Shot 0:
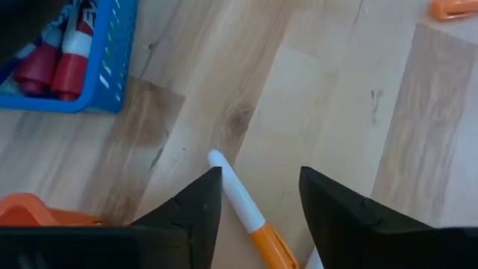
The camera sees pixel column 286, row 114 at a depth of 15.7 cm.
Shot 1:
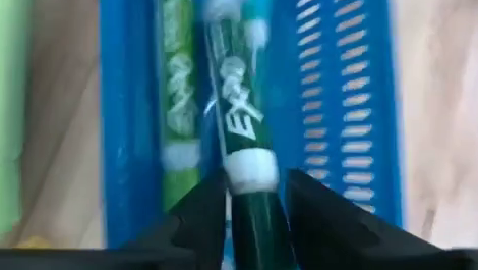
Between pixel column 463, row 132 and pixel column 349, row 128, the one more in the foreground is pixel column 349, row 128.
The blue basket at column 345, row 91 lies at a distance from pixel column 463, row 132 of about 14.4 cm.
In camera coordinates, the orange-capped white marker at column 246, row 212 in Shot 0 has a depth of 13.4 cm.
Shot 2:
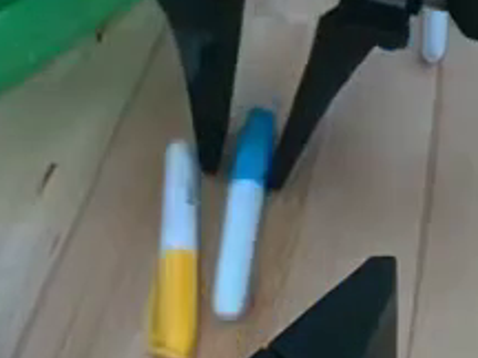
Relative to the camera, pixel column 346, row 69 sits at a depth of 24.0 cm.
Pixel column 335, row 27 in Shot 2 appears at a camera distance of 23.4 cm.
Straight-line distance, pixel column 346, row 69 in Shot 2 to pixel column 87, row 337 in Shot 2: 11.9 cm.
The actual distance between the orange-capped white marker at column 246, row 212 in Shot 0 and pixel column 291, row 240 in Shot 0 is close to 3.4 cm.
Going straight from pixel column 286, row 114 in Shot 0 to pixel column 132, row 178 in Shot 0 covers 10.3 cm.
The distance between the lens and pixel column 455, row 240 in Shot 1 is 23.7 cm.
